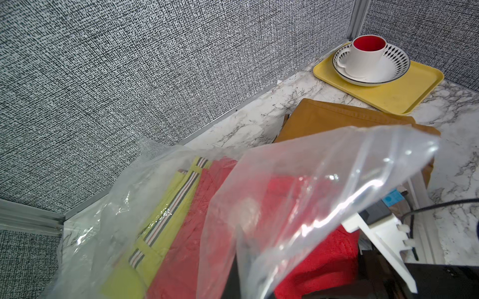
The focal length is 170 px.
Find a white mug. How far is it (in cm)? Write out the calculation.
Position in the image: (368, 47)
Edge pixels: (352, 43), (376, 67)
Size in pixels = sqrt((376 - 352)^2 + (67 - 43)^2) = 34 px
Real size: about 9.5 cm
Distance from the camera = focal length * real size / size in pixels = 170 * 9.5 / 34 = 47.5 cm
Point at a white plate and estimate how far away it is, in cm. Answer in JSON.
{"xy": [395, 62], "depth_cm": 50.3}
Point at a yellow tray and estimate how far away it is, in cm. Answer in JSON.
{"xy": [396, 97], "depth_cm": 46.2}
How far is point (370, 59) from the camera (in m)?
0.465
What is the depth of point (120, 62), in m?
0.364
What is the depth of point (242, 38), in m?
0.473
